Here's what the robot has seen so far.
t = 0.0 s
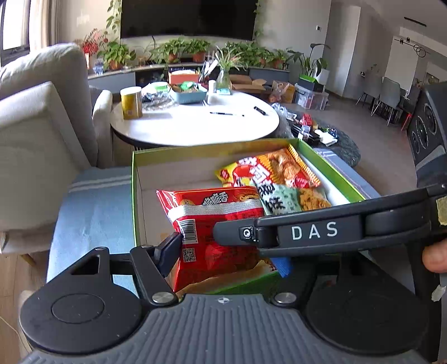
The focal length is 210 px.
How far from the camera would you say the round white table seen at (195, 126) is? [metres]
0.723 m
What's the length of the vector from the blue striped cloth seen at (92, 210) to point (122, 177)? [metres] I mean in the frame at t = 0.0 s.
0.083 m
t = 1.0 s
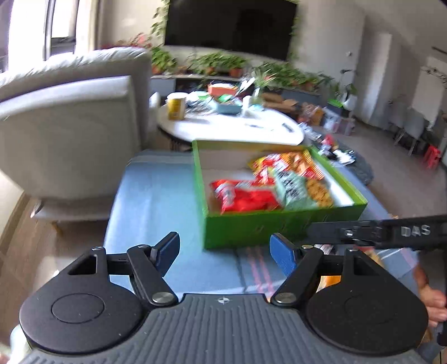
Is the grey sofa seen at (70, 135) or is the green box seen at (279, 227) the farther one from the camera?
the grey sofa
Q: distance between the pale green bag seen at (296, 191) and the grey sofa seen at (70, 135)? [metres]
0.506 m
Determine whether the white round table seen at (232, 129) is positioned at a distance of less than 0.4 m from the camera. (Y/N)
N
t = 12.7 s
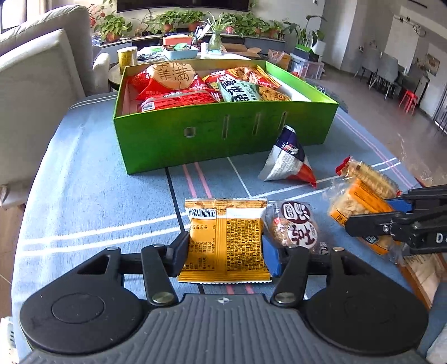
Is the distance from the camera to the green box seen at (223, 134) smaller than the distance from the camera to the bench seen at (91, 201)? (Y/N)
N
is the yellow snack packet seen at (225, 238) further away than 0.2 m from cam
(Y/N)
N
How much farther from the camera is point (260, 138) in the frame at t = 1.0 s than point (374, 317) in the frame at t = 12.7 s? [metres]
0.810 m
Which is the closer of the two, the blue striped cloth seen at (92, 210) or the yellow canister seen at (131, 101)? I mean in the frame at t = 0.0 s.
the blue striped cloth
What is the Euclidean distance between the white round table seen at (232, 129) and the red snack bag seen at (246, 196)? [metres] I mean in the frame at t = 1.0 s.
0.665 m
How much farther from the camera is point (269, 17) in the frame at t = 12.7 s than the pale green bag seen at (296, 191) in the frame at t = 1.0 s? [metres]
1.785 m
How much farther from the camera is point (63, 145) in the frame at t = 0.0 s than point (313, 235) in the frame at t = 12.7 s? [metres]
0.149 m
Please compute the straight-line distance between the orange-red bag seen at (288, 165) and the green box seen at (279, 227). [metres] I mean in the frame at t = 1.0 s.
0.172 m
